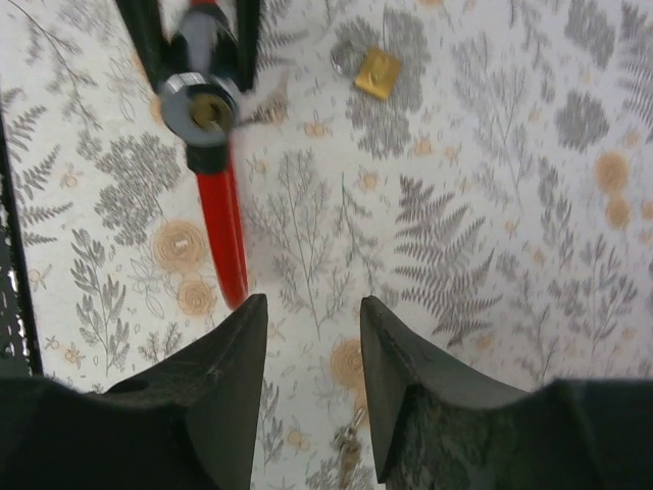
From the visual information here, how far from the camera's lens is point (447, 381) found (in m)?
0.077

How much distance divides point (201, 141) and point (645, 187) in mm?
474

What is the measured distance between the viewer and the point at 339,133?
14.54 inches

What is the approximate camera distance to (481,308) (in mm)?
399

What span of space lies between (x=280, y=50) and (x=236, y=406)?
329 mm

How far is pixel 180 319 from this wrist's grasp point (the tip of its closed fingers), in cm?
21.9

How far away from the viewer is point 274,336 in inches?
13.92

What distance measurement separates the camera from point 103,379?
1.055ft

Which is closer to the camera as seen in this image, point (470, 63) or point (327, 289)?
point (327, 289)

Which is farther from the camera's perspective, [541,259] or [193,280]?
[541,259]

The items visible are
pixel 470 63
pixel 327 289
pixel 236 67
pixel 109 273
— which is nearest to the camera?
pixel 236 67

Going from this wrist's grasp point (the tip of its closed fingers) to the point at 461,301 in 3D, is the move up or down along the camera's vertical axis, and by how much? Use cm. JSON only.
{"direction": "down", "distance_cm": 3.0}

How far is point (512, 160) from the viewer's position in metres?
0.410

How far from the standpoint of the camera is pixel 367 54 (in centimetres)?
36.5

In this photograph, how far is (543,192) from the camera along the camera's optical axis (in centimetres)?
41.7

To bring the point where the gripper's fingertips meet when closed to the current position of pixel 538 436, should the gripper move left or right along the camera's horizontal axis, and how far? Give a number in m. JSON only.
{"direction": "right", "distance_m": 0.022}

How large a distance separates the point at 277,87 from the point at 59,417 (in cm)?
35.2

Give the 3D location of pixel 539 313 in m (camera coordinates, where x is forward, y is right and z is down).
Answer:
(0.415, 0.199, 0.064)

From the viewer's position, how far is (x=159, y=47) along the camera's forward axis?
5.38 inches

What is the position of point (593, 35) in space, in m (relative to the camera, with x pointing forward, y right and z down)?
(0.434, 0.260, -0.204)

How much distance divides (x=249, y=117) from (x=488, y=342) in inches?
11.24

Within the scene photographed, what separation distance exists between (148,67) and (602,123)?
445 mm

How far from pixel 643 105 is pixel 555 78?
0.106 m

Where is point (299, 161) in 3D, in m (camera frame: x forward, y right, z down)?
(0.361, -0.022, -0.068)

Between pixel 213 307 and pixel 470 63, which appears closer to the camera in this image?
pixel 213 307

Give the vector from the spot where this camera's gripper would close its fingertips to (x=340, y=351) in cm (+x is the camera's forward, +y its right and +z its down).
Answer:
(21.8, 1.6, 6.9)

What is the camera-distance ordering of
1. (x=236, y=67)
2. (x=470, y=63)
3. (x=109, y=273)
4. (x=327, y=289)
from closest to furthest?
(x=236, y=67) < (x=109, y=273) < (x=327, y=289) < (x=470, y=63)
